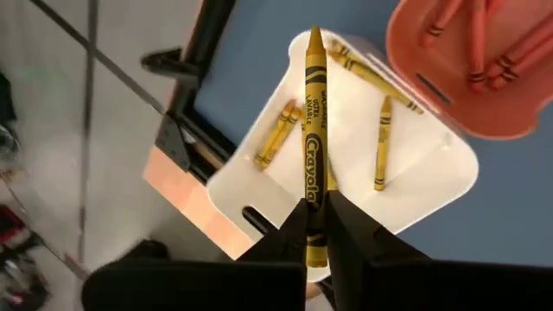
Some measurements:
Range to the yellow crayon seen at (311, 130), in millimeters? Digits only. 102
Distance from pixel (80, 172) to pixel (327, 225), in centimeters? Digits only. 294.5
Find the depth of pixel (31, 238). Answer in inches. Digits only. 148.8
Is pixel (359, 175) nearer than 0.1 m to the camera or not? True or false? False
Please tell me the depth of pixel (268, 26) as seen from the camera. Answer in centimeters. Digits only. 25.5
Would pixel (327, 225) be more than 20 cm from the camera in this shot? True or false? False
